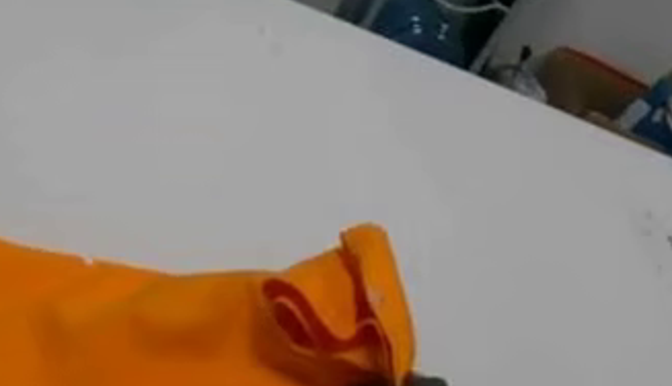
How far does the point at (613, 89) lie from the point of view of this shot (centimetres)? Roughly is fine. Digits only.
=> 225
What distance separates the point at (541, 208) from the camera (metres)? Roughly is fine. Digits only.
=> 0.53
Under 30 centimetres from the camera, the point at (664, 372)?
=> no
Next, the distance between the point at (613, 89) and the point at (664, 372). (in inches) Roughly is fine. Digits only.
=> 78
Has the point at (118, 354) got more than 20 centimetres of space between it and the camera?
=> yes
